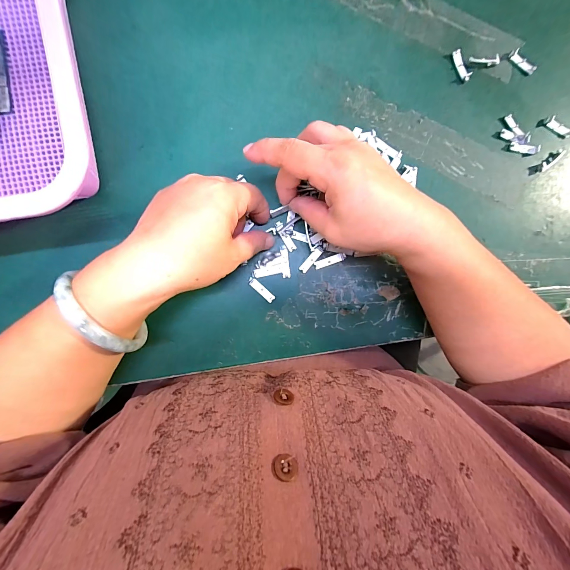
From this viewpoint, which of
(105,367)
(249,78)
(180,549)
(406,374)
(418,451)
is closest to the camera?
(180,549)

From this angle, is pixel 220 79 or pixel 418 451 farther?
pixel 220 79

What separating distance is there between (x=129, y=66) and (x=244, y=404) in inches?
11.63

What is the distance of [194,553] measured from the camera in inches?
4.53

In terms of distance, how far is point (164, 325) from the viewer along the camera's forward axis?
0.835 ft

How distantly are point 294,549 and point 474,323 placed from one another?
18.6 centimetres

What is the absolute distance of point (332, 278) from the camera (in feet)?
0.88

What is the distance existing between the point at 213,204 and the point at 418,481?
19.3 centimetres

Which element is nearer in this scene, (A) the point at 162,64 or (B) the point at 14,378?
(B) the point at 14,378

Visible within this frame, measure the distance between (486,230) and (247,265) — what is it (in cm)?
23.3

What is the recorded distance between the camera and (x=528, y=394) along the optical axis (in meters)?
0.21

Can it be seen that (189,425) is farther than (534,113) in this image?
No

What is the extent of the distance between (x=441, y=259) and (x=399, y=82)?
0.19 m

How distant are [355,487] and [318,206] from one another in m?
0.18

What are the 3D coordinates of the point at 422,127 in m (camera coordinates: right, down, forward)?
(0.131, -0.150, 0.273)

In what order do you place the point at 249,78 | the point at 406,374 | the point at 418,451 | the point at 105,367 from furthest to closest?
the point at 249,78
the point at 406,374
the point at 105,367
the point at 418,451

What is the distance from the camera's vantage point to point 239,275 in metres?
0.26

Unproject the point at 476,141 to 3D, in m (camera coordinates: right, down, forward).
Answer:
(0.186, -0.139, 0.280)

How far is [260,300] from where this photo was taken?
26.2 cm

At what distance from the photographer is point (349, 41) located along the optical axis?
266 mm

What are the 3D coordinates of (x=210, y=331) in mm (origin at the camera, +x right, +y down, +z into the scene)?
(-67, 42, 261)

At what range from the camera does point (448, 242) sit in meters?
0.20

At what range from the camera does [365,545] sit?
0.429ft
